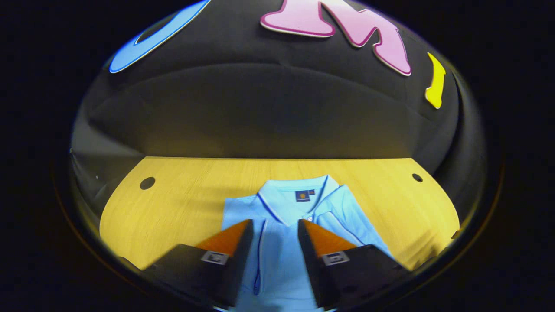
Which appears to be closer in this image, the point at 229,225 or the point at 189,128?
the point at 229,225

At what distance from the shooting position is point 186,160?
326 mm

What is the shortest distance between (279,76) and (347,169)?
308mm

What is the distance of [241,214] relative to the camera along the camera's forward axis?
220mm

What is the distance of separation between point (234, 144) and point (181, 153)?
0.555 ft

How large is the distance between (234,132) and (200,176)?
137 millimetres

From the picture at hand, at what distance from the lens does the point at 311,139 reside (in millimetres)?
311

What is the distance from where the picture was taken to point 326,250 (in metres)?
0.076

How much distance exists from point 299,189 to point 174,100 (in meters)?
0.325

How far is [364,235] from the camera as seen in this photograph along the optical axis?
0.555 ft

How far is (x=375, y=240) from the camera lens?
0.505ft

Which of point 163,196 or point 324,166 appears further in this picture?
point 324,166

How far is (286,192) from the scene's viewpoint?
274mm

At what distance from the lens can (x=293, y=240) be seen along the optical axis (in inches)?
7.20

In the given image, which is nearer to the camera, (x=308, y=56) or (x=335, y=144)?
(x=308, y=56)

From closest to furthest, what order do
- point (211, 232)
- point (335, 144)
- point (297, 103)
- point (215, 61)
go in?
point (215, 61) → point (211, 232) → point (297, 103) → point (335, 144)

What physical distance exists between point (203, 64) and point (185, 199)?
27.9cm

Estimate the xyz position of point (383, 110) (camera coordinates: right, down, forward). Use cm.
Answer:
(24.3, -13.0, 24.2)

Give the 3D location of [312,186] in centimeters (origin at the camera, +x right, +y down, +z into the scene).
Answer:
(6.9, 6.6, 29.3)

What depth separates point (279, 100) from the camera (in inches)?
8.84

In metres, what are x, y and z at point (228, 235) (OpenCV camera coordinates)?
(-0.048, 0.079, 0.104)

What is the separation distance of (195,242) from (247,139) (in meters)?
0.254

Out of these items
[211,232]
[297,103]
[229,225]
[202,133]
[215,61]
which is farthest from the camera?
[202,133]
